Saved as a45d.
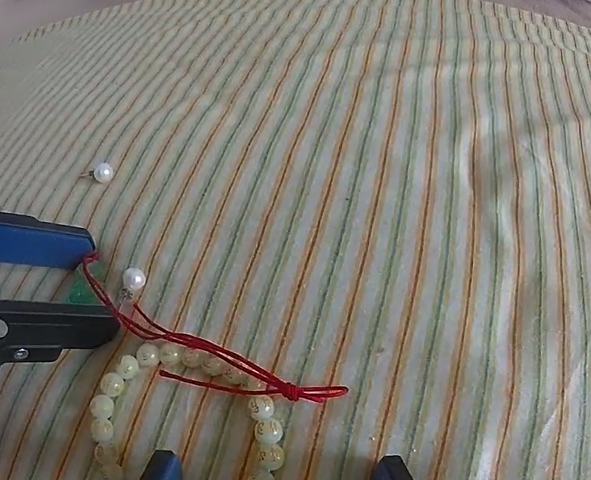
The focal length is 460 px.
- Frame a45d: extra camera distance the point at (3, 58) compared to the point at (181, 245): 5.9 inches.
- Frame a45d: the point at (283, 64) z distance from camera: 8.9 inches.
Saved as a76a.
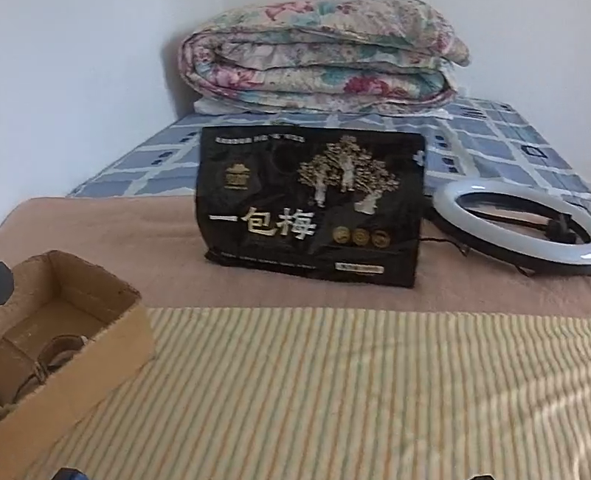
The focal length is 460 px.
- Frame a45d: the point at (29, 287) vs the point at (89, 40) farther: The point at (89, 40).
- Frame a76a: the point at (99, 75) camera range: 34.9 inches.
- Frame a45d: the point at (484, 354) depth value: 5.1 inches.
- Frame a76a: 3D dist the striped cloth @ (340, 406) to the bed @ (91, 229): 18.0 inches.
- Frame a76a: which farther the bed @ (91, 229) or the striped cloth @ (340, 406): The bed.
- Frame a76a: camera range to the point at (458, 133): 40.5 inches.
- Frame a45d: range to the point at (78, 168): 7.8 inches.
